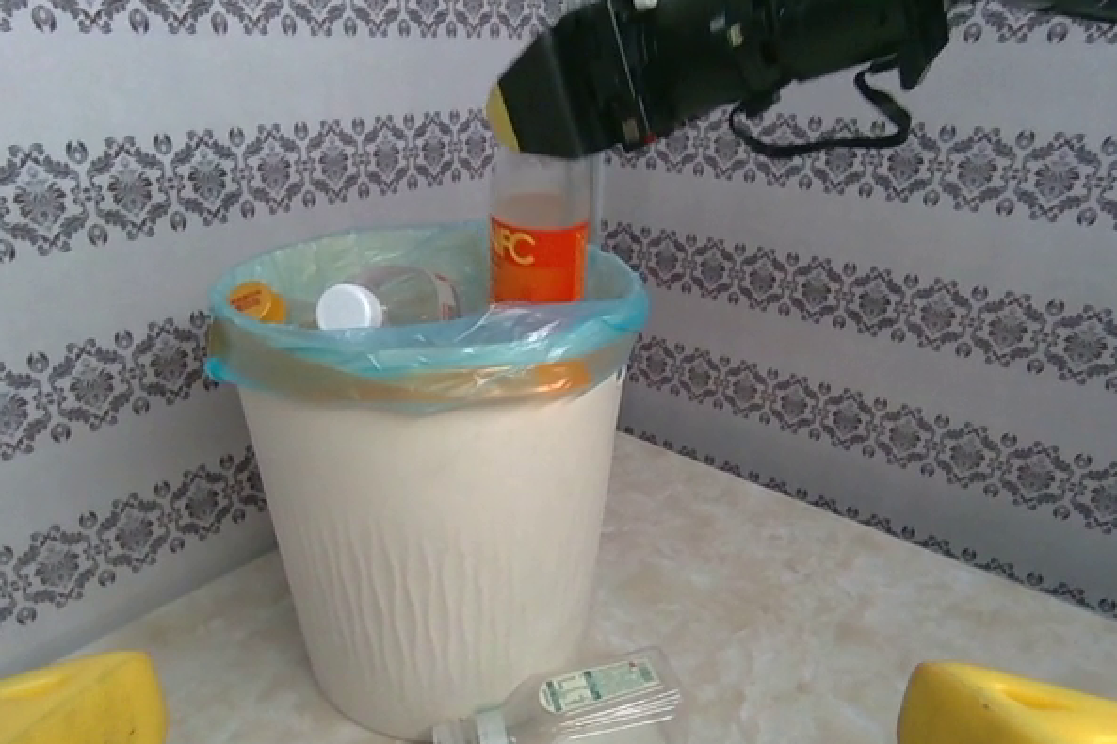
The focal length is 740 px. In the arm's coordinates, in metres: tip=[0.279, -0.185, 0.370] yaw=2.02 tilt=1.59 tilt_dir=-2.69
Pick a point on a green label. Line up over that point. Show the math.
Green label: at (582, 690)
Going straight down, the gripper lands: below the image
Offset right in the image ~ 0.036 m
Offset up in the image ~ 0.291 m
Image right, in the arm's axes = (cos(yaw), sin(yaw)) = (cos(2.02), sin(2.02)) = (-0.434, 0.901)
Image up, in the arm's axes = (-sin(yaw), cos(yaw)) = (-0.901, -0.434)
Move = offset right * image right + offset up * image up = 0.036 * (-0.434, 0.901) + 0.291 * (-0.901, -0.434) = (-0.278, -0.094) m
Target = tip + move = (0.279, -0.185) + (-0.278, -0.094) = (0.001, -0.279) m
Length of the move = sqrt((-0.278)**2 + (-0.094)**2) = 0.293 m
Lined up before the move (within 0.02 m)? 0.293 >= 0.02, so no
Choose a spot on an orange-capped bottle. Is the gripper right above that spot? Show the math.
Orange-capped bottle: at (541, 193)
Going straight down, the gripper lands: below the image
Offset right in the image ~ 0.003 m
Offset up in the image ~ 0.334 m
Image right, in the arm's axes = (cos(yaw), sin(yaw)) = (cos(2.02), sin(2.02)) = (-0.434, 0.901)
Image up, in the arm's axes = (-sin(yaw), cos(yaw)) = (-0.901, -0.434)
Move = offset right * image right + offset up * image up = 0.003 * (-0.434, 0.901) + 0.334 * (-0.901, -0.434) = (-0.302, -0.142) m
Target = tip + move = (0.279, -0.185) + (-0.302, -0.142) = (-0.023, -0.327) m
Length of the move = sqrt((-0.302)**2 + (-0.142)**2) = 0.334 m
Lined up (within 0.02 m)? 0.334 >= 0.02, so no
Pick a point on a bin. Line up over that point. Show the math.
Bin: at (436, 456)
Going straight down, the gripper lands: below the image
Offset right in the image ~ -0.051 m
Offset up in the image ~ 0.286 m
Image right, in the arm's axes = (cos(yaw), sin(yaw)) = (cos(2.02), sin(2.02)) = (-0.434, 0.901)
Image up, in the arm's axes = (-sin(yaw), cos(yaw)) = (-0.901, -0.434)
Move = offset right * image right + offset up * image up = -0.051 * (-0.434, 0.901) + 0.286 * (-0.901, -0.434) = (-0.236, -0.170) m
Target = tip + move = (0.279, -0.185) + (-0.236, -0.170) = (0.043, -0.355) m
Length of the move = sqrt((-0.236)**2 + (-0.170)**2) = 0.291 m
Lined up before the move (within 0.02 m)? 0.291 >= 0.02, so no
